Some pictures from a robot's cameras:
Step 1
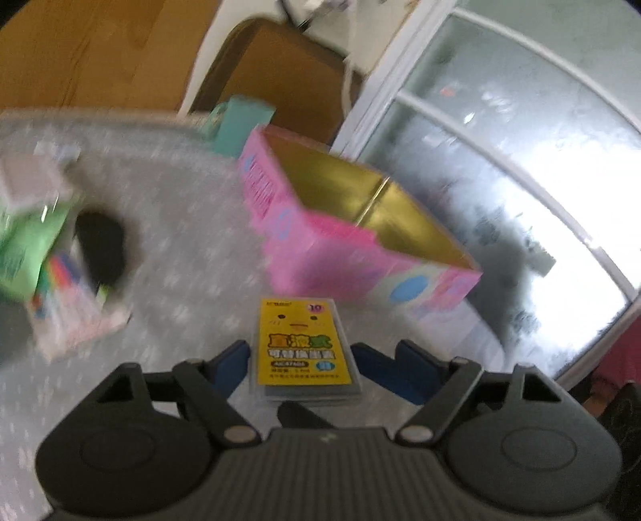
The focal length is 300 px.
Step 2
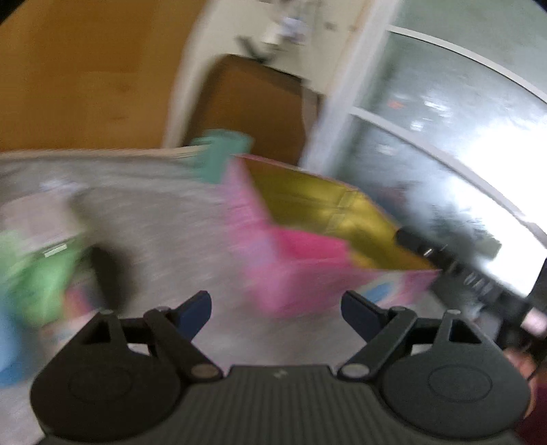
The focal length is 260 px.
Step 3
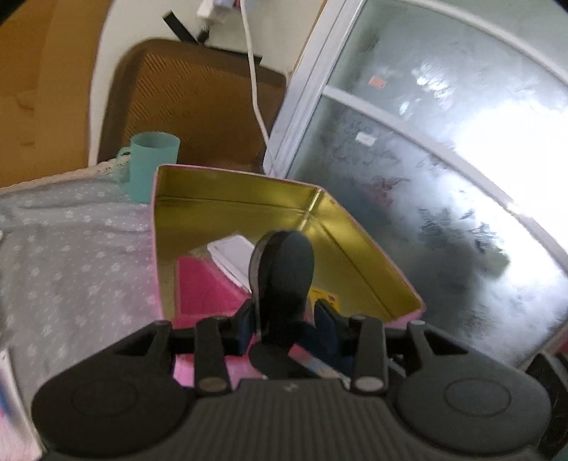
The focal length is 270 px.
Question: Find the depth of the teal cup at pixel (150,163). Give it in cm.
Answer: approx. 33.8 centimetres

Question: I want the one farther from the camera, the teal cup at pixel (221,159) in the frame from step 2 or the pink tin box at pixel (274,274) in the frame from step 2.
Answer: the teal cup

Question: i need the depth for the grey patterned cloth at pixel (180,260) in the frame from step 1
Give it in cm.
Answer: approx. 23.2 centimetres

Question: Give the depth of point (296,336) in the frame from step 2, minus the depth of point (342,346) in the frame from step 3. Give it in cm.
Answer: 14.3 centimetres

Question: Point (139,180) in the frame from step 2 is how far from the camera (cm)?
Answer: approx. 38.8 centimetres

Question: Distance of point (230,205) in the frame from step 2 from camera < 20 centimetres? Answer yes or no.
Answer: no

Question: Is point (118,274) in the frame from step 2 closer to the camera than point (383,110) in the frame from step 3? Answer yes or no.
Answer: yes

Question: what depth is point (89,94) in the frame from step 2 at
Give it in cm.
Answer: approx. 26.7 centimetres

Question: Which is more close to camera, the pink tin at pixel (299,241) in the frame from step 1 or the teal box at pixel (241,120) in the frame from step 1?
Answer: the pink tin

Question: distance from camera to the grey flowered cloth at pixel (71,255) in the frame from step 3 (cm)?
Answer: approx. 24.0 centimetres

